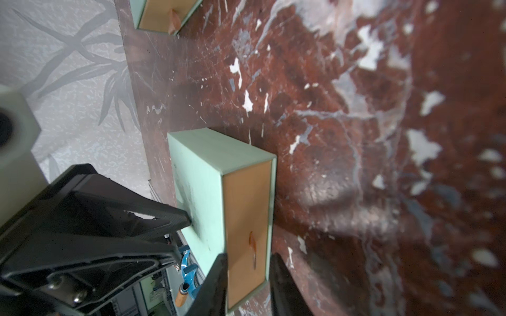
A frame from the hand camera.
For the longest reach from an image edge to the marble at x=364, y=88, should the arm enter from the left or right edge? left
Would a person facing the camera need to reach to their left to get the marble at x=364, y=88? yes
